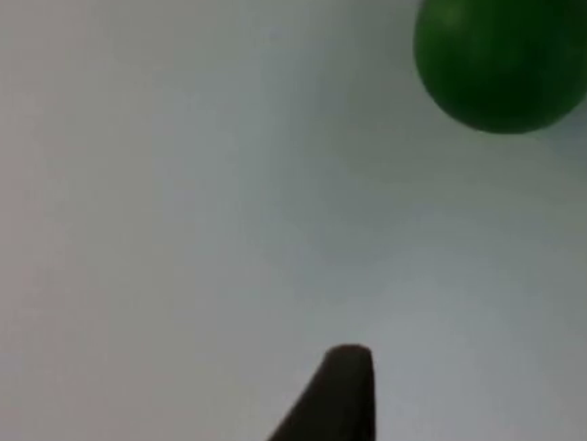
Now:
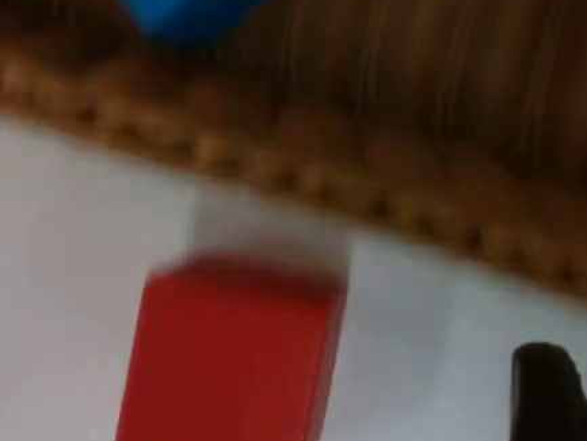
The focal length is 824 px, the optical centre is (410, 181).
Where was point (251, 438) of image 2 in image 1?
out of view
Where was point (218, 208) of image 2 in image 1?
out of view
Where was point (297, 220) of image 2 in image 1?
out of view
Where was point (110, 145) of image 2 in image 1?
out of view
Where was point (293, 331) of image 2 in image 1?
out of view
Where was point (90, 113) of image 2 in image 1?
out of view
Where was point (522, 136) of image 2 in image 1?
out of view
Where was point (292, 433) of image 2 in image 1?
out of view
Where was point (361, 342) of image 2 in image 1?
out of view
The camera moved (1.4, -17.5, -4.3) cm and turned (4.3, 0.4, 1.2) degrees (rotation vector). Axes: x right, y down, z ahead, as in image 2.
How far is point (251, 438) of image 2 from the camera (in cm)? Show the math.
In image 1: out of view, so can't triangulate
Estimated depth ≈ 21.5 cm
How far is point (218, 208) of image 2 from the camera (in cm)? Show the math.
In image 1: out of view, so can't triangulate
Estimated depth ≈ 26.5 cm
